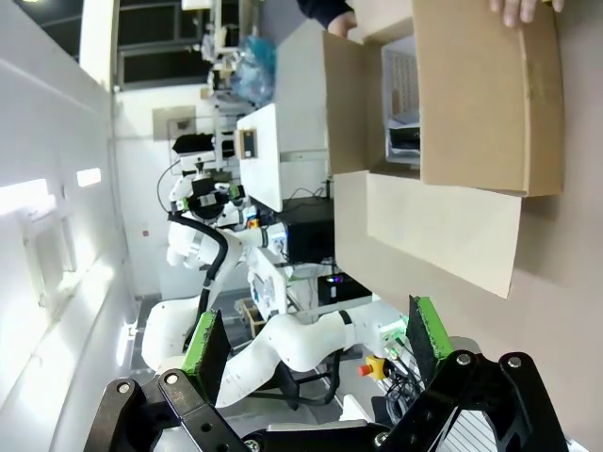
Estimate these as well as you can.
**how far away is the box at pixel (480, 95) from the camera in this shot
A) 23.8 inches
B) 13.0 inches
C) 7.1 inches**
B) 13.0 inches

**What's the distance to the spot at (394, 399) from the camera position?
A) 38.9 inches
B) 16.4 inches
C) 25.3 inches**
A) 38.9 inches

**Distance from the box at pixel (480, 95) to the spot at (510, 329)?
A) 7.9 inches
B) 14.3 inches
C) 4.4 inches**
B) 14.3 inches

